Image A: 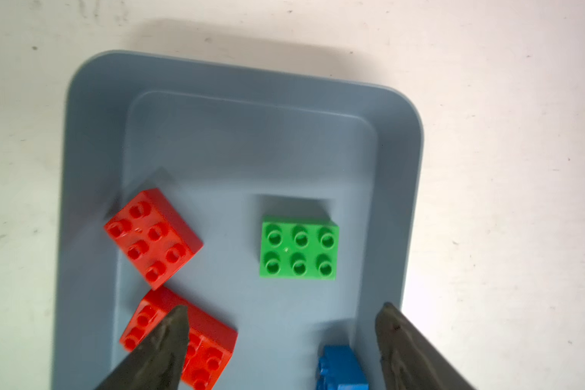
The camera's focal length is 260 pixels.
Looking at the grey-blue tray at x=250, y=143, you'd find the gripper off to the right in this shot.
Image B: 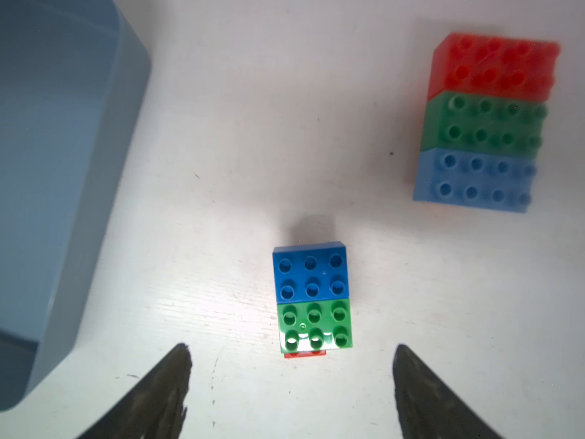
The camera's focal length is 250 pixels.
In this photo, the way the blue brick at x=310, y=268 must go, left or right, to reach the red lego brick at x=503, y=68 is right.
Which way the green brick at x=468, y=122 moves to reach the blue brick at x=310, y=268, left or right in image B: left.
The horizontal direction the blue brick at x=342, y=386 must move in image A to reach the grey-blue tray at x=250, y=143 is left.
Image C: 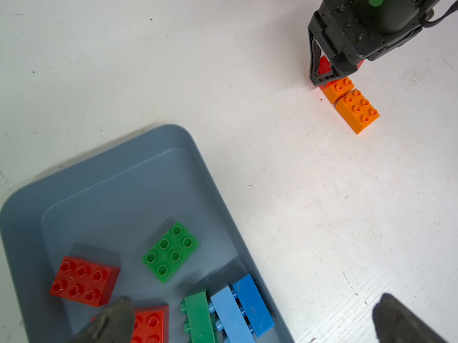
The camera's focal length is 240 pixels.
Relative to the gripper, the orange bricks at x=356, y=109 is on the right.
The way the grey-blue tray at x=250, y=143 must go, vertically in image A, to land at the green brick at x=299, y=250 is down.
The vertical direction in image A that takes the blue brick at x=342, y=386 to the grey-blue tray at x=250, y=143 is up.
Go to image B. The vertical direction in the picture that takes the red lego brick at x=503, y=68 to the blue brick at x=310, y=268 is down.
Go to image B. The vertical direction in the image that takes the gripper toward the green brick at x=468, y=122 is up.
